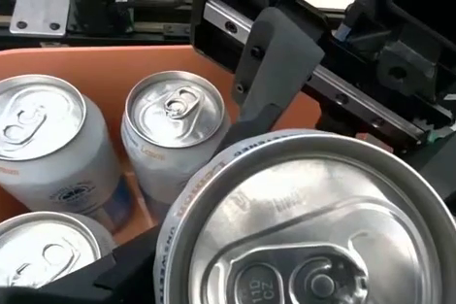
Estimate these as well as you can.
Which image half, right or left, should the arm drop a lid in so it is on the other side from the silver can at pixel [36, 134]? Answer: right
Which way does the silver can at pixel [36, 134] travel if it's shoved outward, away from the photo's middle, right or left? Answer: left
